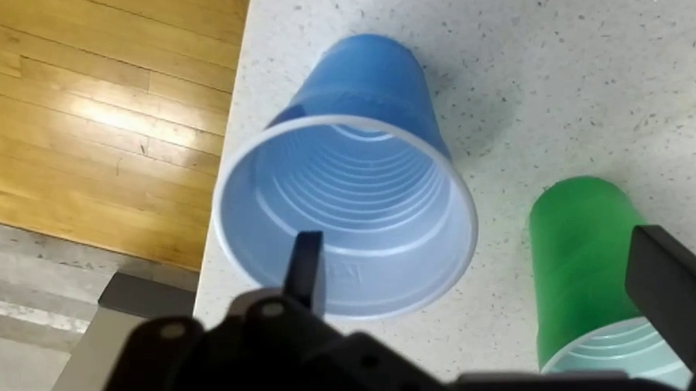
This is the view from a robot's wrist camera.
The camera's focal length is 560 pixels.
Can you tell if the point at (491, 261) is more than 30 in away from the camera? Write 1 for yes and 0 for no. 0
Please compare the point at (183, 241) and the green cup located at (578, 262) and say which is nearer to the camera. the green cup located at (578, 262)
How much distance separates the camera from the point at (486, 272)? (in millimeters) 364 mm
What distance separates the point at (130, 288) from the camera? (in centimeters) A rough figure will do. 162 cm
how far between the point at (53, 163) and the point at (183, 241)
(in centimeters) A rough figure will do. 37 cm
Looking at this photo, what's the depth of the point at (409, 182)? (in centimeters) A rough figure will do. 26 cm
